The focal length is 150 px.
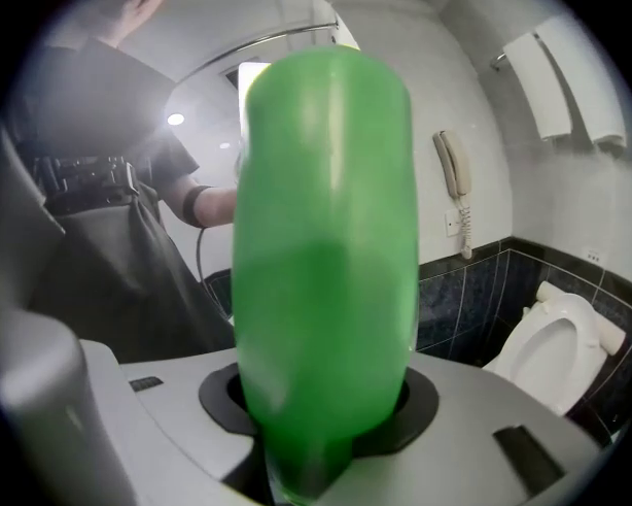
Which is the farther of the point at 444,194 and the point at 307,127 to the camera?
the point at 444,194

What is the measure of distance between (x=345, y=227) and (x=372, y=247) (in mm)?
10

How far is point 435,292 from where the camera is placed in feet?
1.676

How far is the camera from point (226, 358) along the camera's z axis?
6.4 cm

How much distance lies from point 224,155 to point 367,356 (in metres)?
1.679

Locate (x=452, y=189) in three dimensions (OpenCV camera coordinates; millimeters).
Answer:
(441, -212, 387)

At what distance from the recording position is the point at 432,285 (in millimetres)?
505

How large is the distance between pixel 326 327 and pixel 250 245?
0.113 feet

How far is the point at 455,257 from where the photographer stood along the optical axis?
0.469 metres

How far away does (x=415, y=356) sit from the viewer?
0.216 ft

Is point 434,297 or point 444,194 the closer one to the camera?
point 444,194

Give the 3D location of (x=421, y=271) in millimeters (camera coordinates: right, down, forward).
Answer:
(381, 65, 494)

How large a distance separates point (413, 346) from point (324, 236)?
849 mm

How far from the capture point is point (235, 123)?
1071 mm

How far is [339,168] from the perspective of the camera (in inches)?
1.67

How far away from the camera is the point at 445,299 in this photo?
518 millimetres

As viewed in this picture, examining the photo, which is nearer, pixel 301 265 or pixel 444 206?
pixel 301 265

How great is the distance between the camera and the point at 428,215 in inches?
17.41

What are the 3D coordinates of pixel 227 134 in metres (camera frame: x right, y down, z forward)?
(-0.796, -1.074, 1.109)

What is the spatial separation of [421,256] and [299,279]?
1.887ft

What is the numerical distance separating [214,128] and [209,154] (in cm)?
25.6

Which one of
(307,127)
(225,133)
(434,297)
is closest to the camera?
(307,127)

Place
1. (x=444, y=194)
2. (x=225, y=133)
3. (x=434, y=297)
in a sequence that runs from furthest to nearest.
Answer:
(x=225, y=133)
(x=434, y=297)
(x=444, y=194)
